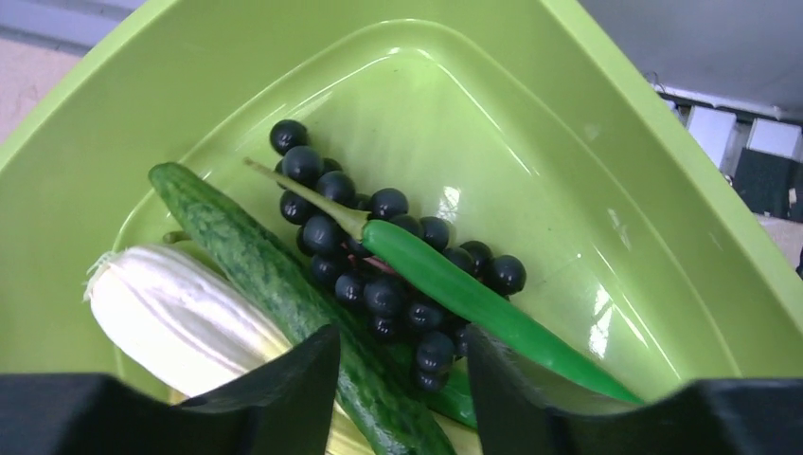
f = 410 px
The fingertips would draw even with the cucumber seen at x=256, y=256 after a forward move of 4 centimetres.
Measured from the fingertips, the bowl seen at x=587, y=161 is 11 centimetres away.
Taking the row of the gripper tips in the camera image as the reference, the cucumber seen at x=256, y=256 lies above it.
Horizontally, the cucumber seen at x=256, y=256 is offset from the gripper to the left.
